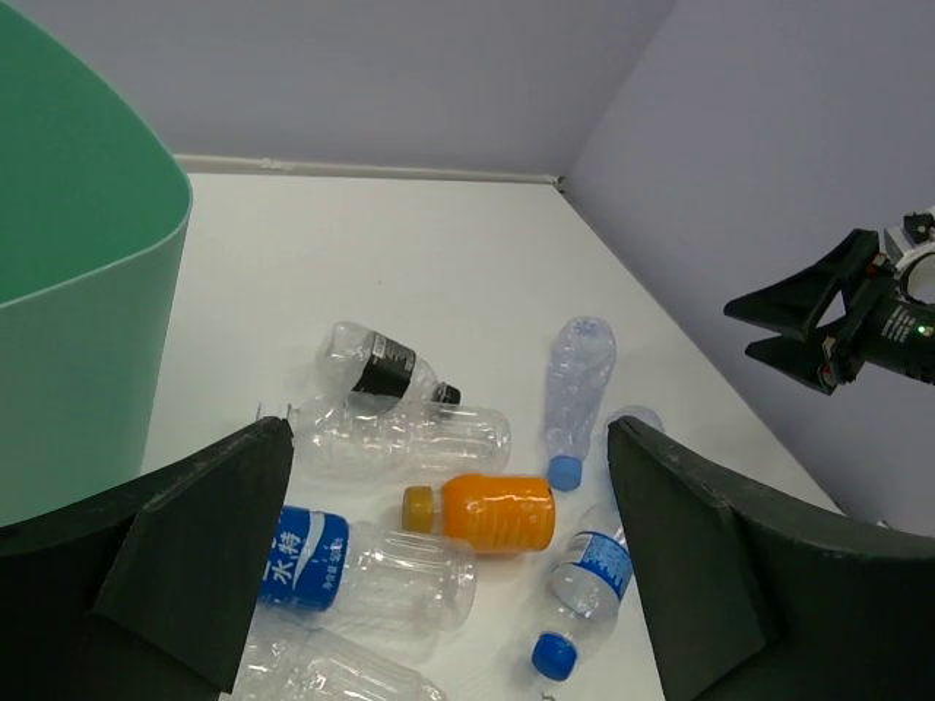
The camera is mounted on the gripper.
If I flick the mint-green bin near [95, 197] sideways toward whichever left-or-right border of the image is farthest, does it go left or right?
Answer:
Right
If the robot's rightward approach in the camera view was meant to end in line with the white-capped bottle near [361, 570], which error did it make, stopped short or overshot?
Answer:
Overshot
